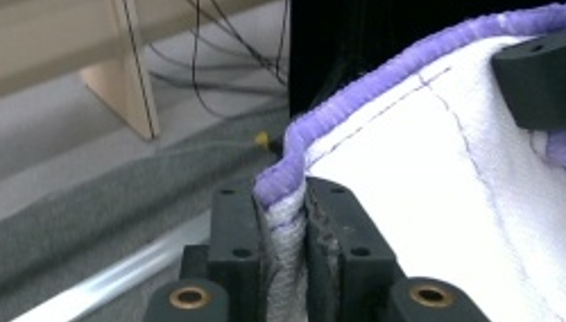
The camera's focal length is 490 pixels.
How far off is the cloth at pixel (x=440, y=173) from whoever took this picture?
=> It's about 12.0 centimeters away.
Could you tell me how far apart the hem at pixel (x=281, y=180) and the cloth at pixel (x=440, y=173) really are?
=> Straight line: 4.3 centimeters.
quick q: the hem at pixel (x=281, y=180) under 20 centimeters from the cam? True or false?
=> True
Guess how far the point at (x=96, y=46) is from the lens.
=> The depth is 139.5 centimeters.
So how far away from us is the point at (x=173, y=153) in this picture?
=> The point at (x=173, y=153) sits about 157.6 centimeters away.
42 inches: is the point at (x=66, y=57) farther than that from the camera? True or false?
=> True
